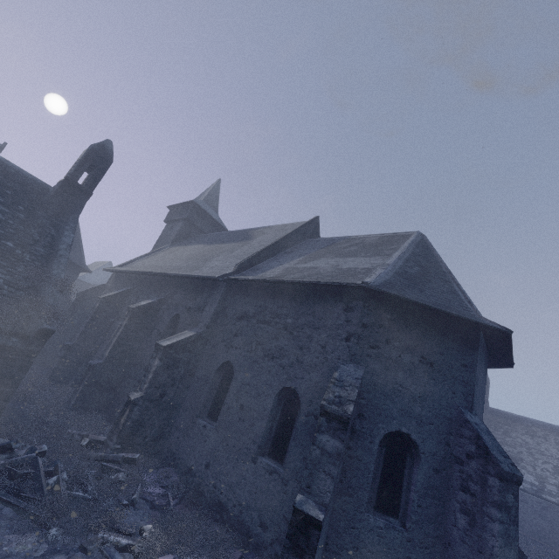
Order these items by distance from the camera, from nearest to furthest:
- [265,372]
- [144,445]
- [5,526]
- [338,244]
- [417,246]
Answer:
1. [5,526]
2. [265,372]
3. [144,445]
4. [417,246]
5. [338,244]

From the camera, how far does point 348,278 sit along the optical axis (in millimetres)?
8773

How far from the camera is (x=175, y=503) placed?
775 centimetres

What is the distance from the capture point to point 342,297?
843cm

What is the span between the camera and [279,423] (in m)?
7.97

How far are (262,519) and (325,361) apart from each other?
408cm

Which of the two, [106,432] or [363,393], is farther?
[106,432]

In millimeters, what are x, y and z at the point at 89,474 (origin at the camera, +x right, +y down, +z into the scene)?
(-5313, 5459, 7816)

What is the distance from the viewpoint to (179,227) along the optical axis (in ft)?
78.1

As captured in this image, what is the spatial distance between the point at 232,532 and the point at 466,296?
9191 millimetres

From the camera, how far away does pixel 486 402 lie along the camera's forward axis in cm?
3030

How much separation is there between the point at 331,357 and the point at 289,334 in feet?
5.59

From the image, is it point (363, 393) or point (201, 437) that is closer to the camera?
point (363, 393)

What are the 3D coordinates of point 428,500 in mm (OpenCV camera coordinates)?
(3442, 5098, 6461)

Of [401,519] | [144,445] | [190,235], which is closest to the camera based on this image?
[401,519]

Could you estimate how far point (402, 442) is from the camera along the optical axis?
6.96 metres

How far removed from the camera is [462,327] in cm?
782

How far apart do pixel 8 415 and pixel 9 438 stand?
9.94 ft

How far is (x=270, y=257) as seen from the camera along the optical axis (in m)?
13.7

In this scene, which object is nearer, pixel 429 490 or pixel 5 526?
pixel 5 526

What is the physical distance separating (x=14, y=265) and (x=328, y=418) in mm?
11751

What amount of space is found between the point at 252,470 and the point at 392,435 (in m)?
3.81

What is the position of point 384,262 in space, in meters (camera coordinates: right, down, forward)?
(3.49, -0.56, 9.27)
